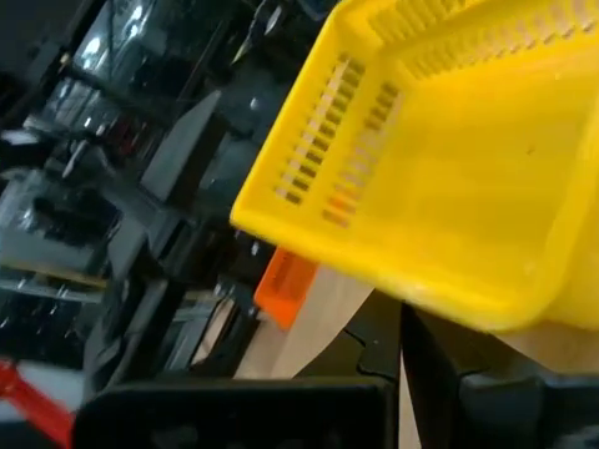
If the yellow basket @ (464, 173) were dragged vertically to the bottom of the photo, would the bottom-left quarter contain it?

no

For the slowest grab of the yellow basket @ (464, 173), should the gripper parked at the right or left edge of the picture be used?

left

